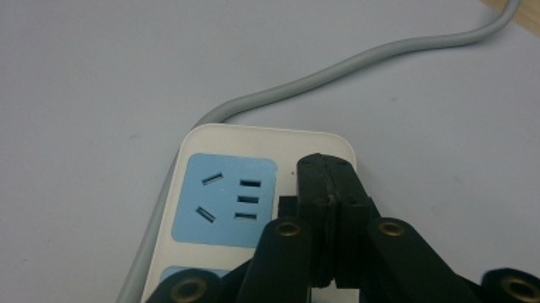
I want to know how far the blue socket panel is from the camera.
About 10.9 cm
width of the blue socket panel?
About 3.3 cm
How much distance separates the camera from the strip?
About 11.8 cm
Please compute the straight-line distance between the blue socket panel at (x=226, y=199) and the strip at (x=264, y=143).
About 2.6 cm
